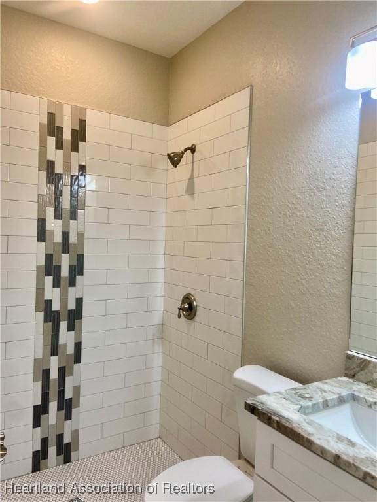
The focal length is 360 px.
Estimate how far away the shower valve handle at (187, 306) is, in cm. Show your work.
Edge pixels: (189, 292), (189, 320)
True span ≈ 17.7 cm
Span in pixels = 320 - 292 = 28 px
Distance from the camera = focal length × true span / span in pixels = 360 × 17.7 / 28 = 227.6 cm
